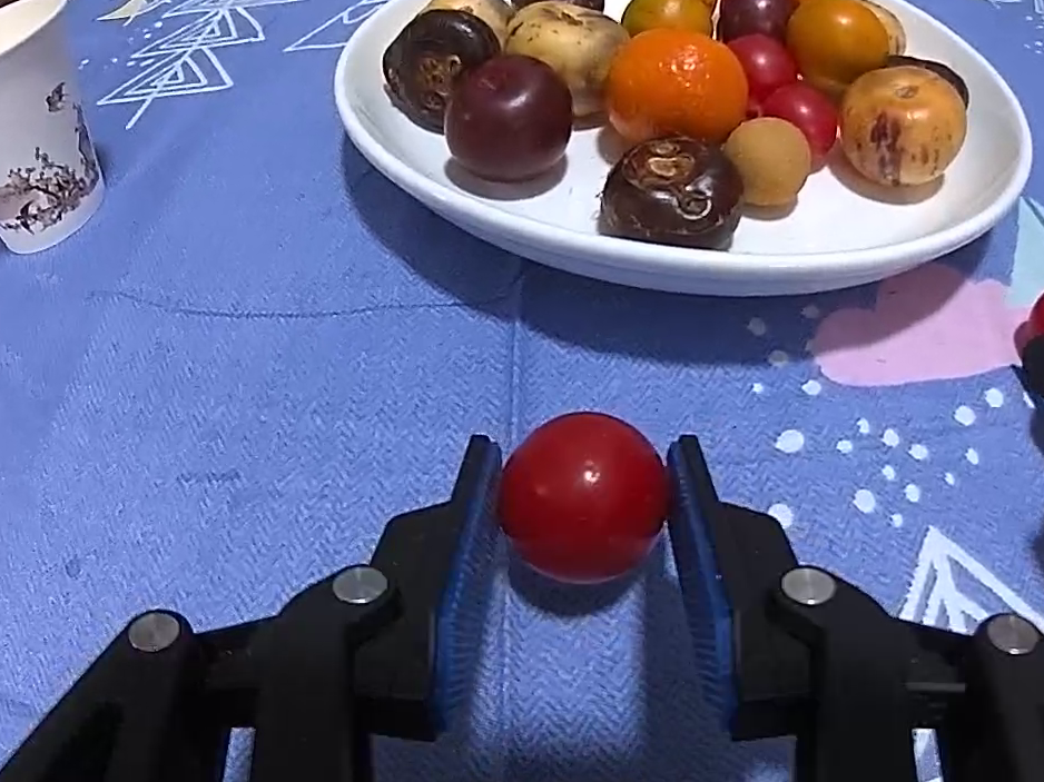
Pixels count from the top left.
To get the red tomato @ (581, 497) over to the white paper cup @ (49, 186), would it have to go right or left in the image? Answer: left
Is the white paper cup @ (49, 186) farther from the camera or closer to it than the red tomato @ (581, 497)? Answer: farther
Is the red tomato @ (581, 497) narrow enough for the fingers, given they open to 5 cm? Answer: yes
Down or up: in the picture, where is the white paper cup @ (49, 186) compared with the red tomato @ (581, 497)? Answer: up
